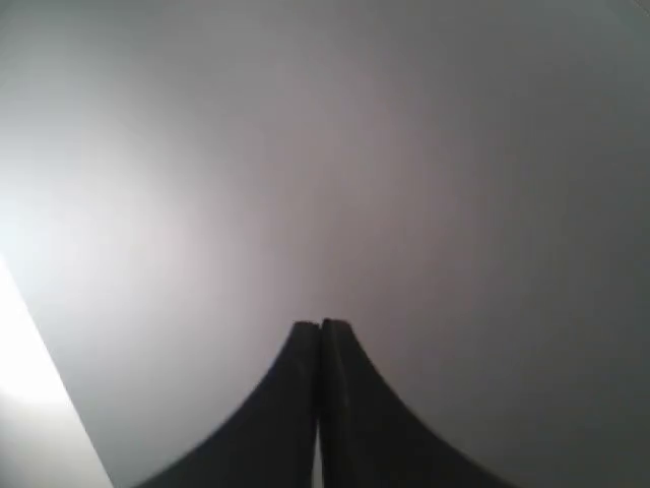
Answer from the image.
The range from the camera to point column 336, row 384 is 3.4 inches.
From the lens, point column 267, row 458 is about 2.5 inches away.
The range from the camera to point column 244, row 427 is 2.9 inches.
